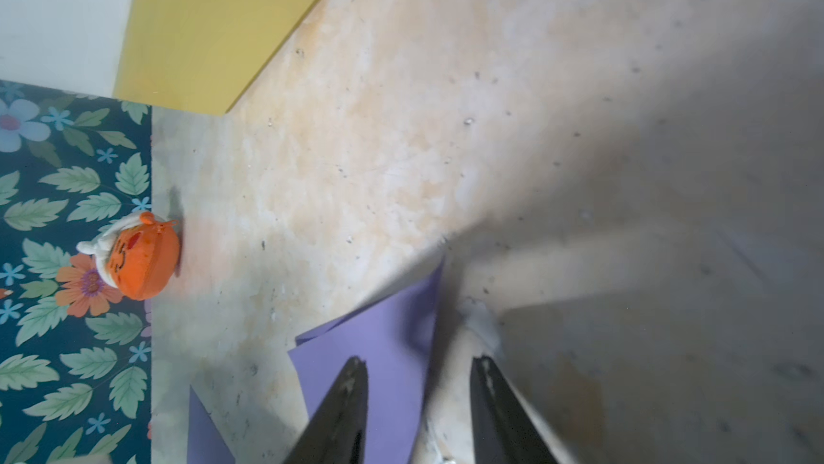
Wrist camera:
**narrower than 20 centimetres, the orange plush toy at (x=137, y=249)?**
Yes.

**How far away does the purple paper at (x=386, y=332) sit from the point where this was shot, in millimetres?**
Somewhere near 134 millimetres.

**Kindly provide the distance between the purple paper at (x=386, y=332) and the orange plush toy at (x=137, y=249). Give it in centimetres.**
It's about 38.0 centimetres.

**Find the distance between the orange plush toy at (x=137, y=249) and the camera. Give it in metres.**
I'd say 0.367 metres.

